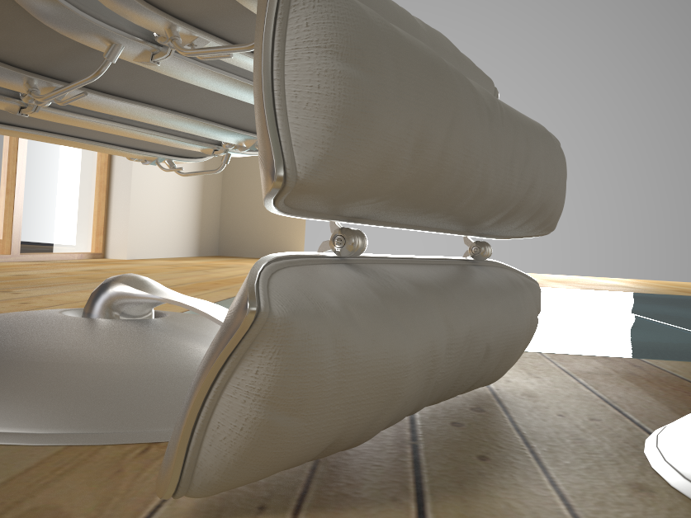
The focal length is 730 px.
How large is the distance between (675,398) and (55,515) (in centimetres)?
68

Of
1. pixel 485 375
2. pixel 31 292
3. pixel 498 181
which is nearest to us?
pixel 498 181

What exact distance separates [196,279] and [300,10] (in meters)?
2.36

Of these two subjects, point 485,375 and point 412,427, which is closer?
point 412,427

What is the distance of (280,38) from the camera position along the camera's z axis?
14.4 inches

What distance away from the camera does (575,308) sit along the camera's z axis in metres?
2.21

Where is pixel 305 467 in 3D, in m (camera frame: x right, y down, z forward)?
(-0.03, 0.14, 0.51)

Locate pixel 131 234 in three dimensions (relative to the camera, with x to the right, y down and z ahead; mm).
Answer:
(-1232, -142, 4261)

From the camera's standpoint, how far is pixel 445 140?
1.49 ft

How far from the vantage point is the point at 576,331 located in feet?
4.99

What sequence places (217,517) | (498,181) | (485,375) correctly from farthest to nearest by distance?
(485,375) > (498,181) > (217,517)

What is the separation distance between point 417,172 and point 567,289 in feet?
10.3

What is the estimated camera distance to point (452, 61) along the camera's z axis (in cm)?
75

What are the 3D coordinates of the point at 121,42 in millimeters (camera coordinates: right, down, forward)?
(-173, -168, 566)

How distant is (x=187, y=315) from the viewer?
835mm

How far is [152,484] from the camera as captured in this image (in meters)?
0.46

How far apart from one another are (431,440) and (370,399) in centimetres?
16

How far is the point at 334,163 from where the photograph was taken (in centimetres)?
38

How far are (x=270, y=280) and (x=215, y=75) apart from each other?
322mm

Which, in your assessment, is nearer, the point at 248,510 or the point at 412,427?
the point at 248,510

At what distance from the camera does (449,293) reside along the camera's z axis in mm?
597

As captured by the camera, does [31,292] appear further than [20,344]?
Yes

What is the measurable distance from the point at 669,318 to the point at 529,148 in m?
1.56
